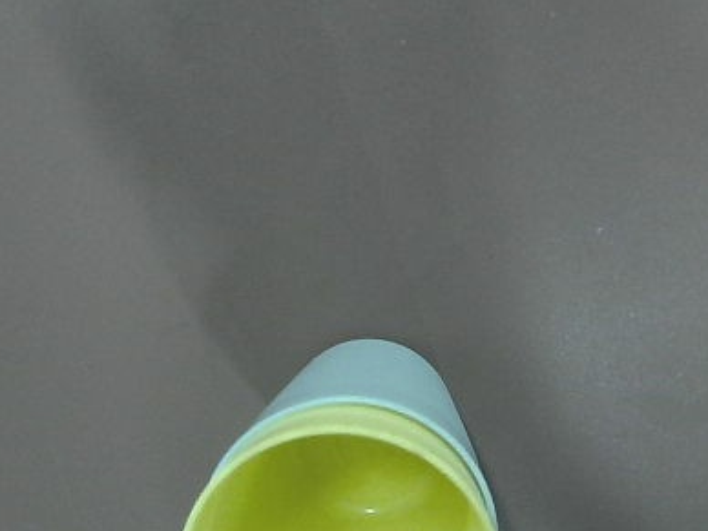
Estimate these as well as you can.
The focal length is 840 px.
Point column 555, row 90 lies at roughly 28 cm from the camera.
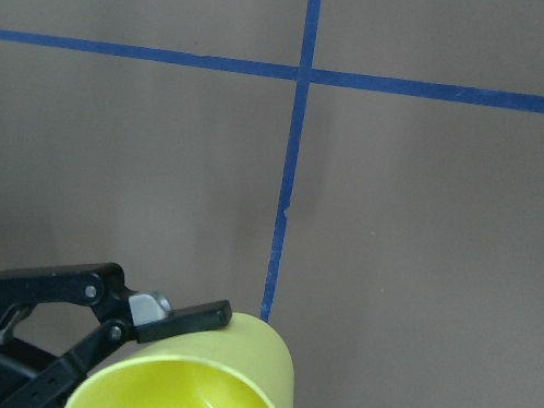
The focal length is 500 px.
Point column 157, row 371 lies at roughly 21 cm from the camera.
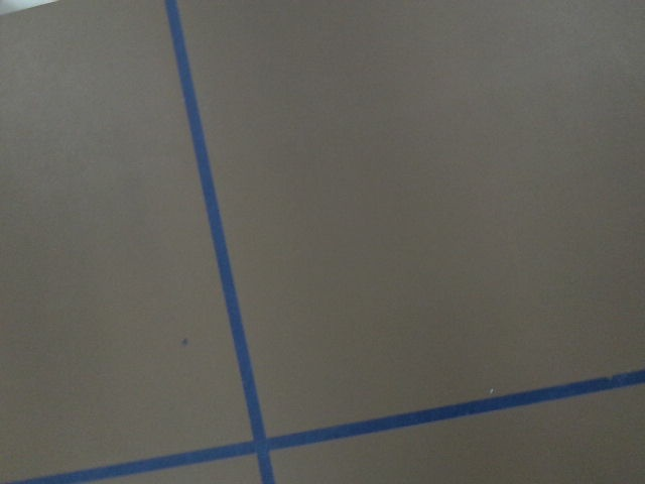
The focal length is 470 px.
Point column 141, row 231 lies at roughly 38 cm from the camera.
